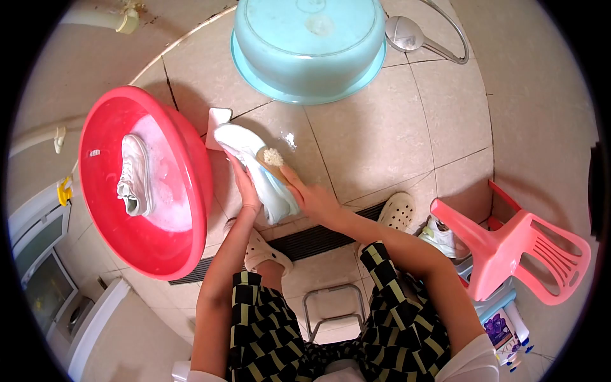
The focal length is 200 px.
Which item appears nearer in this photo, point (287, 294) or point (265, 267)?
point (265, 267)

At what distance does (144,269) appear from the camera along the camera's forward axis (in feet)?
1.306

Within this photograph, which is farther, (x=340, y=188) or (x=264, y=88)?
(x=340, y=188)

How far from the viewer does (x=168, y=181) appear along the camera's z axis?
1.585 feet

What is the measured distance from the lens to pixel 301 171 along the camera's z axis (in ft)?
1.640

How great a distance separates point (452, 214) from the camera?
18.20 inches

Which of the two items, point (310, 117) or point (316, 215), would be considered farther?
point (310, 117)

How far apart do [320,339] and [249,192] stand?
844mm

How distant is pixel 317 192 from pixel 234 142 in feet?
0.645

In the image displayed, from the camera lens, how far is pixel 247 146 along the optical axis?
37.6cm

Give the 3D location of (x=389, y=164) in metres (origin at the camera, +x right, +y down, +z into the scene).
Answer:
(0.225, -0.075, 0.496)

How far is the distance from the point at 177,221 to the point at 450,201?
908 mm

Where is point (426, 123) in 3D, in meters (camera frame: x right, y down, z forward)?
(0.335, -0.192, 0.450)

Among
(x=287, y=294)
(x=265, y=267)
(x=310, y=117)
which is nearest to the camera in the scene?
(x=310, y=117)

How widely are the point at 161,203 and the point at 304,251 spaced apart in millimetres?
486

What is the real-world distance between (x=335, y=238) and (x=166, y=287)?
0.827 metres

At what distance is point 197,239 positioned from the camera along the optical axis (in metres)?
0.336

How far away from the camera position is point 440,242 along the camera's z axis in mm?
506

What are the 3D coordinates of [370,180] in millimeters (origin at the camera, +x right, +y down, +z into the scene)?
(175, -30, 515)

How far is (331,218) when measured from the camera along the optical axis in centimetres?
38.0

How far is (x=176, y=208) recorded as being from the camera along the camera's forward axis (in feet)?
1.681

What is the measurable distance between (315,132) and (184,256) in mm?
456

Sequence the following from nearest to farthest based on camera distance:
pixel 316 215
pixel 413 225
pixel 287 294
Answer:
pixel 316 215, pixel 413 225, pixel 287 294
